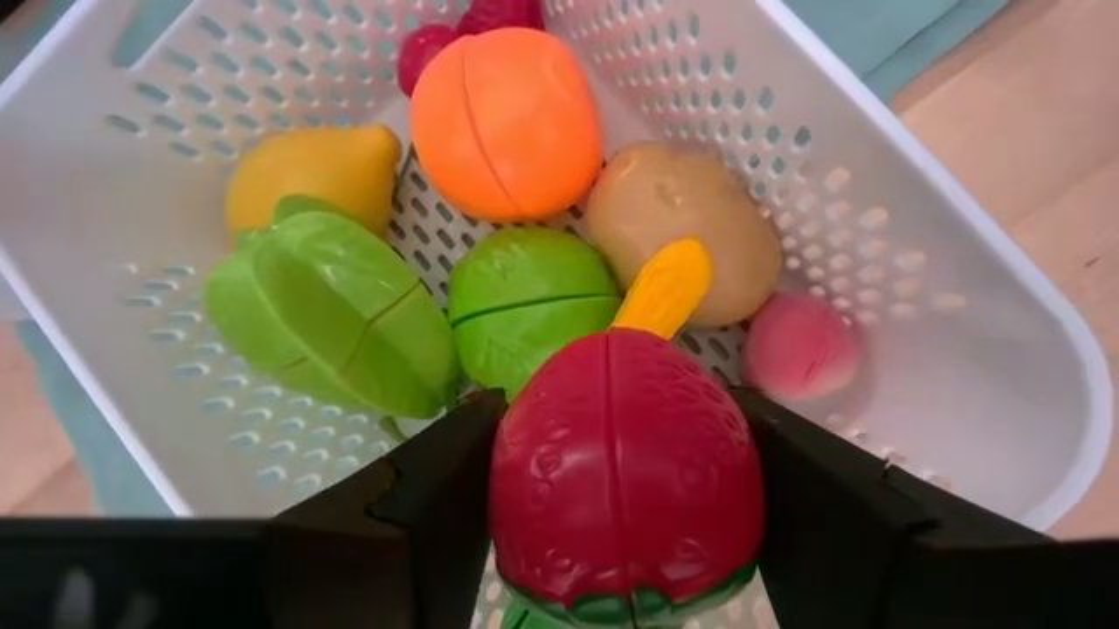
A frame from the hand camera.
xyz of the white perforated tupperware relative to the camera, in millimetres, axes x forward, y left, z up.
122, -75, 5
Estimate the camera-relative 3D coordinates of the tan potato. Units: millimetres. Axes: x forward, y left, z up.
143, -32, 29
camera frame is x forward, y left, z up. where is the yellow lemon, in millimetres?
156, 69, 41
